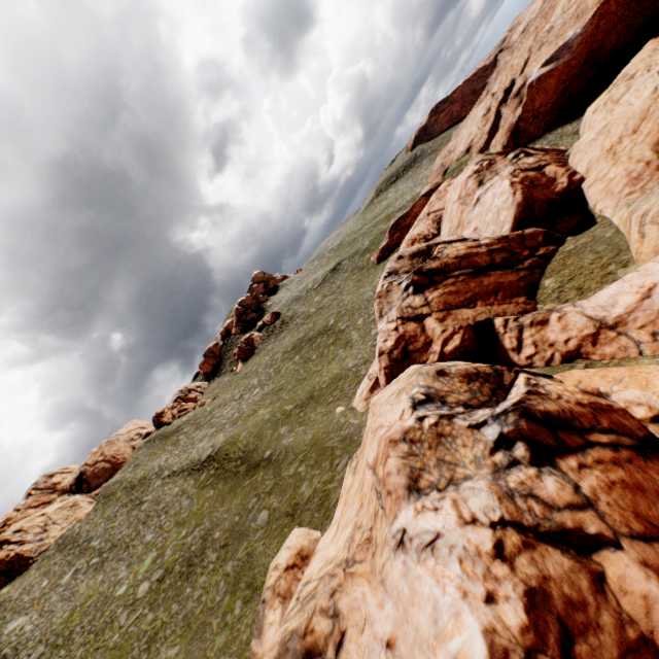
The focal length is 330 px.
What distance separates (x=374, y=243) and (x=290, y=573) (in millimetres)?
51939

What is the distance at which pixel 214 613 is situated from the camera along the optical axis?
22.0 meters

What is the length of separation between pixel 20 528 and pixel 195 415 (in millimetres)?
27717

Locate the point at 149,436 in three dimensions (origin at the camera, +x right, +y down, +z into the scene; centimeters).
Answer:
(-3321, 1970, 6091)

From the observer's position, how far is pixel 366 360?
32.8 m

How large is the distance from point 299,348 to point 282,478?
78.5 ft

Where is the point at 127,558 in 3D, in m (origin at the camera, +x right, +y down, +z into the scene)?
(-20.17, 22.84, 32.84)

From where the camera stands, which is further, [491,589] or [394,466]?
[394,466]

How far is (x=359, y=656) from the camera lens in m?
12.0

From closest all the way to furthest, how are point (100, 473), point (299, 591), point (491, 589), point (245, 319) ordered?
point (491, 589) → point (299, 591) → point (100, 473) → point (245, 319)

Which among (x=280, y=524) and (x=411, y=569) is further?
(x=280, y=524)

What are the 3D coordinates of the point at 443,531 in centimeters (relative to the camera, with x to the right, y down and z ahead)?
(348, 618, 1007)

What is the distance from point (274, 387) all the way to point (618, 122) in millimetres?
42591

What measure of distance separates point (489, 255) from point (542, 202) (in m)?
6.66

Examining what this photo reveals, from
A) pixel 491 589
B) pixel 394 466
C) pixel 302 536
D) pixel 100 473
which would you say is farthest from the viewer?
pixel 100 473

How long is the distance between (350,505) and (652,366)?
15638 mm

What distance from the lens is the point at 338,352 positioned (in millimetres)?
39188

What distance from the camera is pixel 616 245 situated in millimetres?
20125

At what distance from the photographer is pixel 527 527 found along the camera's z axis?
9273 millimetres

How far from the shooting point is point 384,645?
10820 millimetres

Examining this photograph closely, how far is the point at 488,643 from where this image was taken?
7199 millimetres

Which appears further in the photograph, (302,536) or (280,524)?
(280,524)

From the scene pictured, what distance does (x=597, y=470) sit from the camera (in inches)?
411
